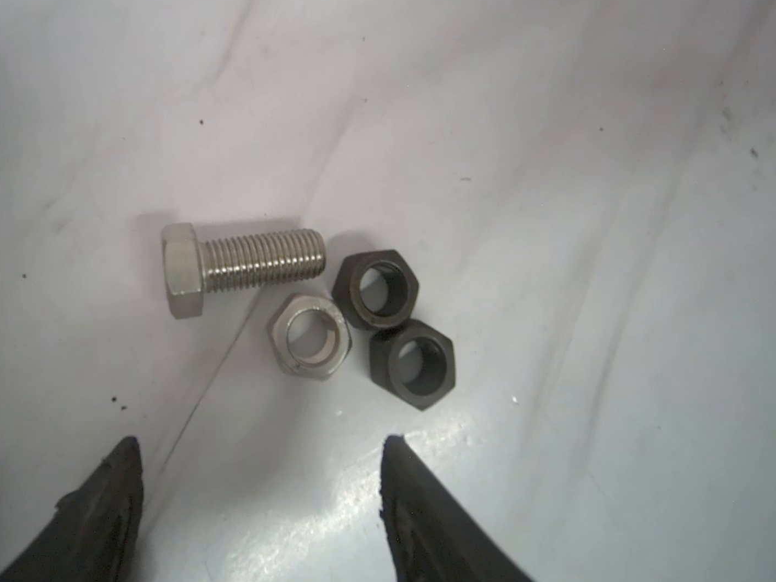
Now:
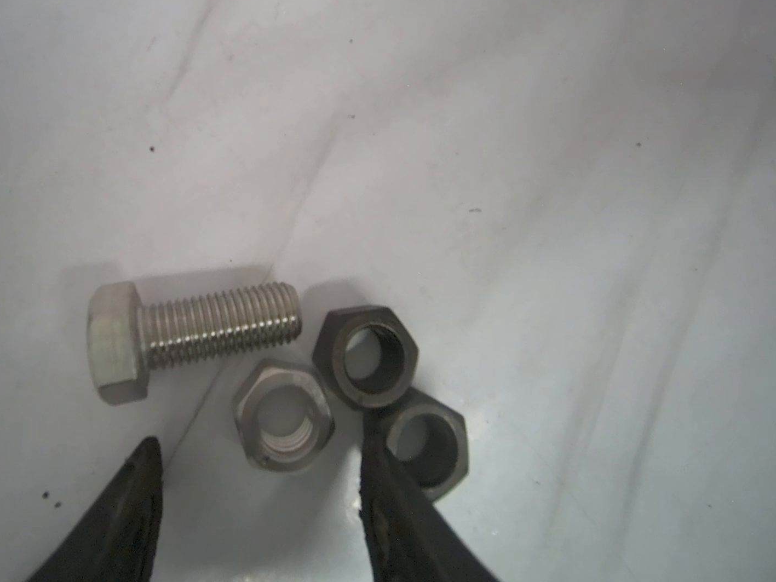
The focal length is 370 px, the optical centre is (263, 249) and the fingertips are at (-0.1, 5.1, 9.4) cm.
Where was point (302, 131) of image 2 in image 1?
[323, 111]
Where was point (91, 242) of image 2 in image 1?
[152, 195]
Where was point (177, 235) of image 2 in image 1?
[222, 192]
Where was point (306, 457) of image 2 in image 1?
[328, 367]
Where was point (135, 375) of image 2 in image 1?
[200, 291]
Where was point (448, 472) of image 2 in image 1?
[439, 384]
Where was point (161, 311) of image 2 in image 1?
[216, 246]
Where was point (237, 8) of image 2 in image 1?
[271, 10]
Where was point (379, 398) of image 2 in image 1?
[387, 321]
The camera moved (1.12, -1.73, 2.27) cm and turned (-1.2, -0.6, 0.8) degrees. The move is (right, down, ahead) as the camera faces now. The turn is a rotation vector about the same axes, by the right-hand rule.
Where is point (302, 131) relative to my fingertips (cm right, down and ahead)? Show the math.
Match in image 1: (323, 111)
Lens distortion: small, but non-square pixels can throw off triangulation
Depth ≈ 11.2 cm
Right of the camera ≈ 1.2 cm
Down from the camera ≈ -3.3 cm
From the fingertips = (right, down, depth) − fingertips = (1.2, -3.3, 11.2) − (-0.1, 5.1, 9.4) = (1.3, -8.4, 1.8) cm
If I closed now, would that point be between the fingertips? no
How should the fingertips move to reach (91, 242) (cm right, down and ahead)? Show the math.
Match in image 1: (152, 195)
Lens distortion: small
With the camera's turn undone = (152, 195) rotated by (1.2, 0.6, -0.8) degrees = (155, 189)
Disparity in x = 155 − 91 = 64 px
Pixels from centre = 155 − 263 = -108 px
Depth = (focal length × move right − pixels from centre × move ahead) / disparity = (370 × 1.12 − (-108) × 2.27) / 64 = (414.4 − (-245.16)) / 64 = 659.56 / 64 = 10.3 cm
Right of the camera = (x − centre x) × depth / focal length = (91 − 263) × 10.3 / 370 = -4.8 cm
Down from the camera = (y − centre y) × depth / focal length = (242 − 249) × 10.3 / 370 = -0.2 cm
From the fingertips = (right, down, depth) − fingertips = (-4.8, -0.2, 10.3) − (-0.1, 5.1, 9.4) = (-4.7, -5.3, 0.9) cm
If I closed now, would that point be between the fingertips? no
